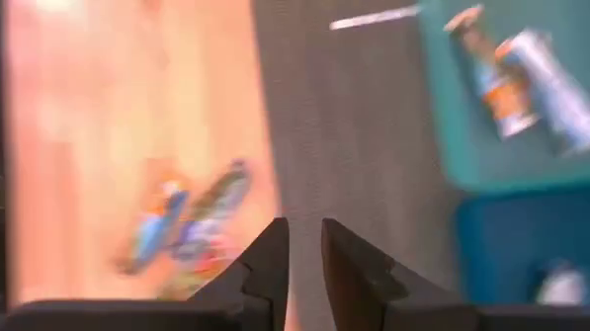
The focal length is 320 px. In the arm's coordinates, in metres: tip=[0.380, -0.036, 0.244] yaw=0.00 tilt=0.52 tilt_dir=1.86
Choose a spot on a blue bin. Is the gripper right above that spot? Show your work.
Blue bin: pixel (523, 230)
Going straight down, the gripper lands at: (318, 223)
Offset right in the image ≈ 0.203 m
Offset up in the image ≈ -0.007 m
Image right, in the arm's axes = (cos(yaw), sin(yaw)) = (cos(0.00), sin(0.00)) = (1.000, 0.000)
Image up, in the arm's axes = (-sin(yaw), cos(yaw)) = (0.000, 1.000)
Move = offset right · image right + offset up · image up = 0.203 · (1.000, 0.000) + (-0.007) · (0.000, 1.000) = (0.203, -0.007) m
Target = tip + move = (0.380, -0.036) + (0.203, -0.007) = (0.583, -0.043) m
Distance to move = √(0.203² + (-0.007)²) = 0.203 m
Lined up (within 0.02 m)? 0.203 ≥ 0.02, so no
